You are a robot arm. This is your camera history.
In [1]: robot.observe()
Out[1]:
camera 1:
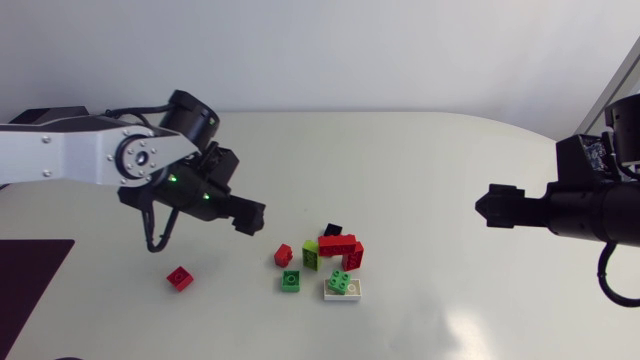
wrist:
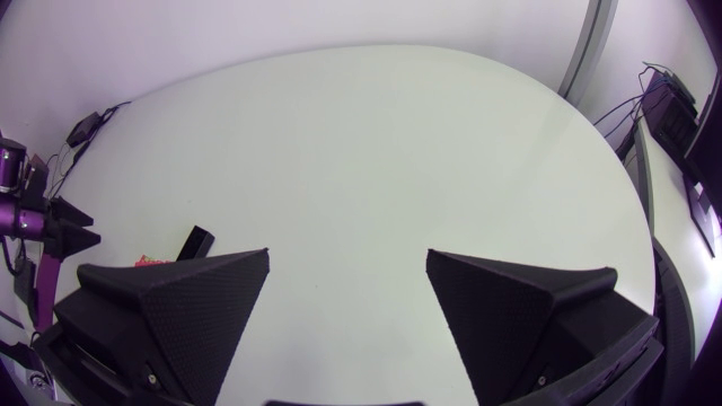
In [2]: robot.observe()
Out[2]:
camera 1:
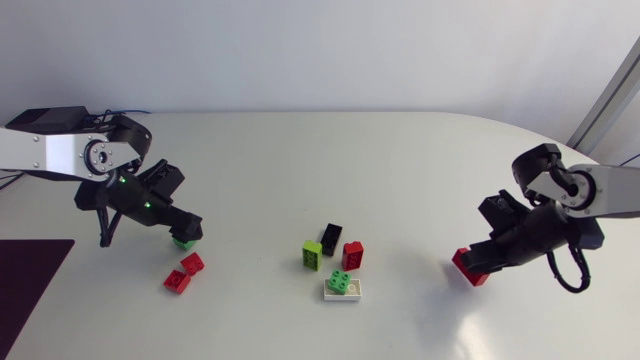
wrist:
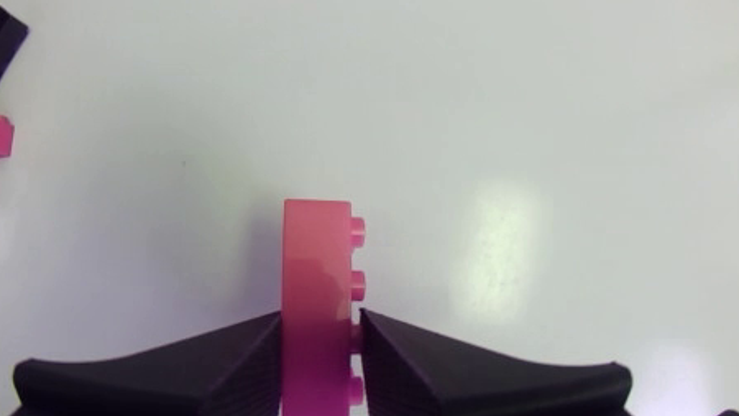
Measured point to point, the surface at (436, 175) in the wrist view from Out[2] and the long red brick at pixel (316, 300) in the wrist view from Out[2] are 2.8in apart.
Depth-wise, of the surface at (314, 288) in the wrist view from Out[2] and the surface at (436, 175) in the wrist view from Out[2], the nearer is the surface at (314, 288) in the wrist view from Out[2].
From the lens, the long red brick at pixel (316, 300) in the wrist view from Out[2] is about 4.6in away.
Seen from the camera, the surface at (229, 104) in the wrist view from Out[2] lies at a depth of 5.9in.
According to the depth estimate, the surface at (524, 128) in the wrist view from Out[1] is 16.0in from the camera.
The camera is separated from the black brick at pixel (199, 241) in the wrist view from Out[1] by 11.9in.
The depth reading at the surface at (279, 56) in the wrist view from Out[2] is 6.0in.
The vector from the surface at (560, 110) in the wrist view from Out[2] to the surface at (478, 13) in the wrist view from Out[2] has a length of 2.4in.
